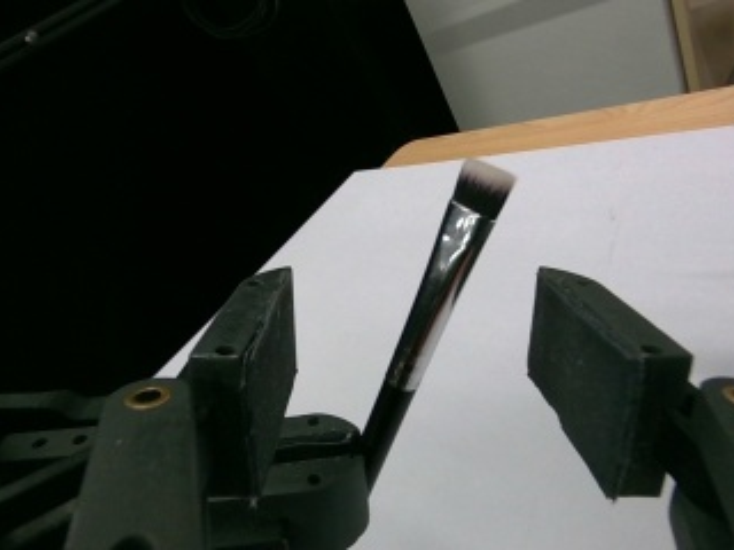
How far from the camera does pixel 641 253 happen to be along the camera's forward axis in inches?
11.49

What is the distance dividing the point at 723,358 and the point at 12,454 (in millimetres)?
266

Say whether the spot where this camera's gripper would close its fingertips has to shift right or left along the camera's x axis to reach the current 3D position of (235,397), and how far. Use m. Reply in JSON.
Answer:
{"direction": "left", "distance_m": 0.028}

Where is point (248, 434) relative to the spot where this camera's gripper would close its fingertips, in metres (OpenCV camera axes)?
(-0.027, 0.017, -0.038)

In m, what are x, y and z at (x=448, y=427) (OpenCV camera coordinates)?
(0.044, 0.083, 0.270)

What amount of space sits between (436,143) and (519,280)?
0.34 metres

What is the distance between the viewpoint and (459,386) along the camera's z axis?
0.29 m

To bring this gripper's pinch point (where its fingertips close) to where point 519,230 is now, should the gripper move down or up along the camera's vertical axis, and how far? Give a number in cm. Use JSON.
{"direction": "up", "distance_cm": 4.0}

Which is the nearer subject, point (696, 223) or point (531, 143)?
point (696, 223)

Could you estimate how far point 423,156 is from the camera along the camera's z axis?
24.09 inches

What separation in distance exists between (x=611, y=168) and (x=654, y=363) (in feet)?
1.13

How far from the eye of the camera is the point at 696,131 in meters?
0.35

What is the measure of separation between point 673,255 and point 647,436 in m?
0.25

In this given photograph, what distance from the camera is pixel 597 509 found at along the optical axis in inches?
7.91

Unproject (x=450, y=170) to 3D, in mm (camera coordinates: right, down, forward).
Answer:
(84, -105, 502)

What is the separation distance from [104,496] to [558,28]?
1576 millimetres

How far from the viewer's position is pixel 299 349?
1.305 feet

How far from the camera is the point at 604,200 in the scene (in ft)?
1.13

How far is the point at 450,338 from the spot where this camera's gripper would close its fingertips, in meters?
0.22

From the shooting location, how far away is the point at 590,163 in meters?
0.39

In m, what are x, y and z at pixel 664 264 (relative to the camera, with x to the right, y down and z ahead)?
(0.166, -0.006, 0.276)

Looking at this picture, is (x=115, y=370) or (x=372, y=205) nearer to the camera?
(x=372, y=205)

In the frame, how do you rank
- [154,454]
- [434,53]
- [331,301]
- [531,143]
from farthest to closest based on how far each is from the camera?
[434,53] → [531,143] → [331,301] → [154,454]

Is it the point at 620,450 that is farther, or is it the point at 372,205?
the point at 372,205

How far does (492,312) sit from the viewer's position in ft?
1.04

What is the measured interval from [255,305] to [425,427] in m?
0.21

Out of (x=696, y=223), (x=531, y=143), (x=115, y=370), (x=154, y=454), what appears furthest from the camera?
(x=115, y=370)
